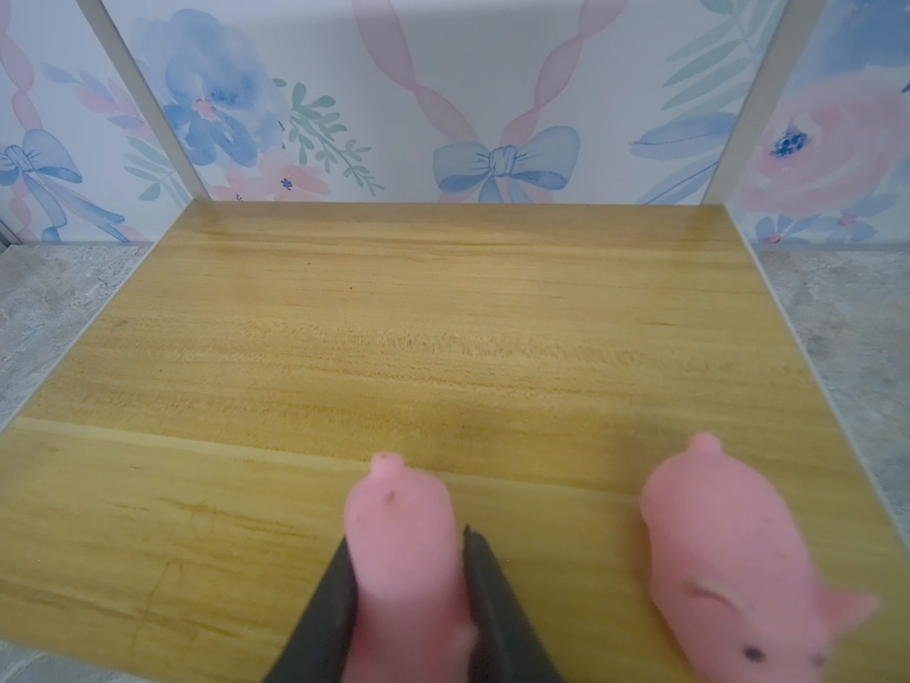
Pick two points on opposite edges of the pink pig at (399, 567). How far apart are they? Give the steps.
Actual size ≈ 2.2 cm
Endpoints: (353, 567), (463, 569)
Size in pixels = √((463 - 353)² + (569 - 567)²) = 110 px
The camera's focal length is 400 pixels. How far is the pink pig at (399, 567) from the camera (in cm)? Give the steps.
Depth = focal length · actual size / size in pixels = 400 · 2.2 / 110 = 8.0 cm
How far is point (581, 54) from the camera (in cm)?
33.2
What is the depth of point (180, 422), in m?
0.147
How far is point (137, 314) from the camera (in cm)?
18.7
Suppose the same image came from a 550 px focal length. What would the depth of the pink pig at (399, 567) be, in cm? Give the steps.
Depth = focal length · actual size / size in pixels = 550 · 2.2 / 110 = 11.0 cm
